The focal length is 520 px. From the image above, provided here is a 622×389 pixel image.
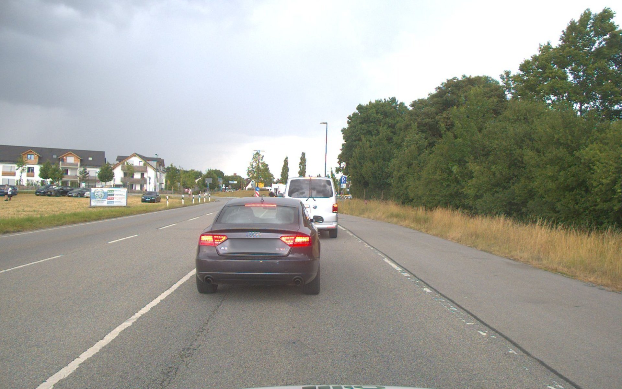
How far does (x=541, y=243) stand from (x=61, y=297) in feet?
41.5

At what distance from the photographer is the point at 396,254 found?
13.3 metres

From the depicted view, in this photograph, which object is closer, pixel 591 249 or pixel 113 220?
pixel 591 249

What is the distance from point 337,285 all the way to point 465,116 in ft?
77.7

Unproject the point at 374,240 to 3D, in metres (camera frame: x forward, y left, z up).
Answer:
(17.05, -1.92, -1.52)

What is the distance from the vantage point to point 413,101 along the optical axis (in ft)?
172

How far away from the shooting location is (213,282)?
7.08 meters

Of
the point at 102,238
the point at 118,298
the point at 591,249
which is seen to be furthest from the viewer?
the point at 102,238

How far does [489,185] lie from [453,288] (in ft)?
64.5

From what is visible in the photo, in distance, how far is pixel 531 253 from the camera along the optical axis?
581 inches

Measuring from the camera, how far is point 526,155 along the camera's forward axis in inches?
853

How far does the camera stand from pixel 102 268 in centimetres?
1018

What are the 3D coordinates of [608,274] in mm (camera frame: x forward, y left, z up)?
(10977, -6142, -1668)

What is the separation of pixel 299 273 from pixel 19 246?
10440 millimetres

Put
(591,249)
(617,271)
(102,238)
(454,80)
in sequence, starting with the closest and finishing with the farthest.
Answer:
(617,271) → (591,249) → (102,238) → (454,80)

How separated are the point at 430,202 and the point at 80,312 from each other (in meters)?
28.8

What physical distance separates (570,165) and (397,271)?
14.0 m

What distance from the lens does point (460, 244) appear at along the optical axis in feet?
57.7

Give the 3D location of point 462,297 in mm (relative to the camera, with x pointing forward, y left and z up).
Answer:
(7820, -2184, -1512)

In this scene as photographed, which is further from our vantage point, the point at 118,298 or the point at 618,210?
the point at 618,210

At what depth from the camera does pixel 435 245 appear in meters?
16.5

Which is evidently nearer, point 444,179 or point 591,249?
point 591,249

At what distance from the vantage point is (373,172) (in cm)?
5091
